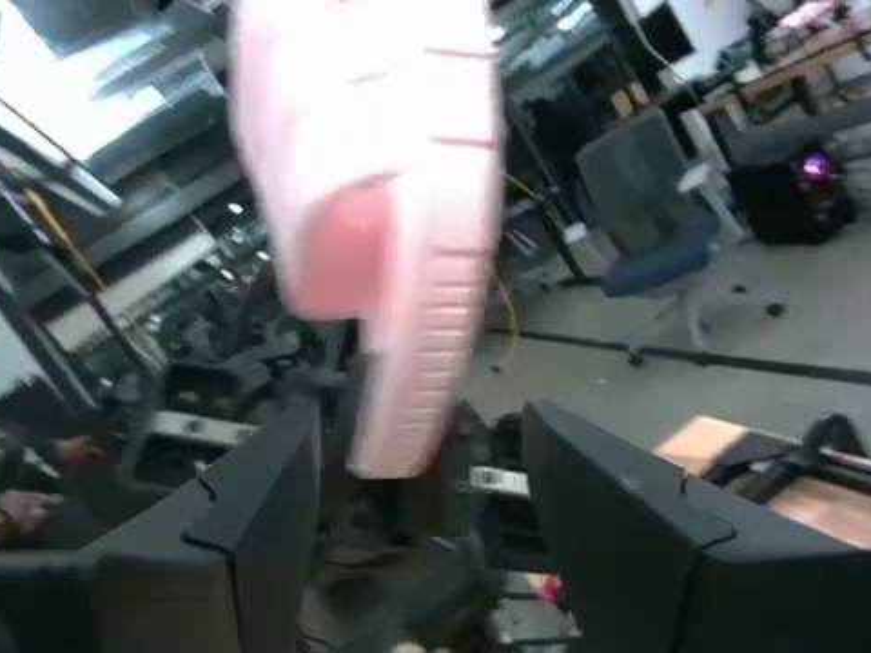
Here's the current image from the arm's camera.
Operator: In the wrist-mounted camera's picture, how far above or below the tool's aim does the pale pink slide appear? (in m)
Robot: 0.061 metres up
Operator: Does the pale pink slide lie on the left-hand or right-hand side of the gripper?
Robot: left
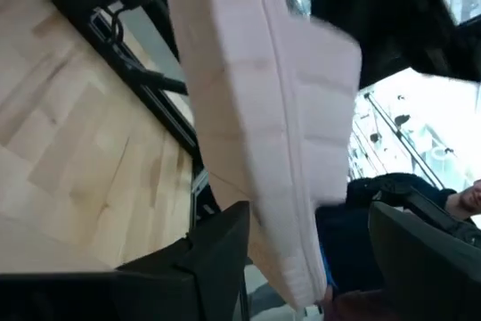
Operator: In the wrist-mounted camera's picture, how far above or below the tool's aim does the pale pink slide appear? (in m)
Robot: 0.054 metres up
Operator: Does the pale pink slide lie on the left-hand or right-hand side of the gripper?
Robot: left
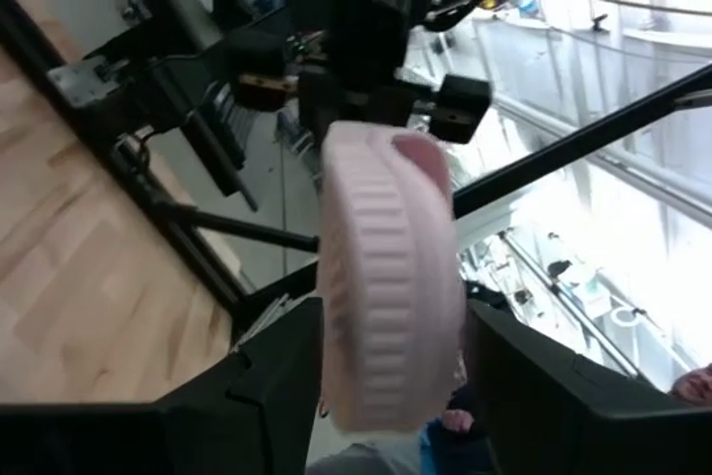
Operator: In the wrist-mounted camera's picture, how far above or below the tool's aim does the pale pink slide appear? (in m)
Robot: 0.013 metres up
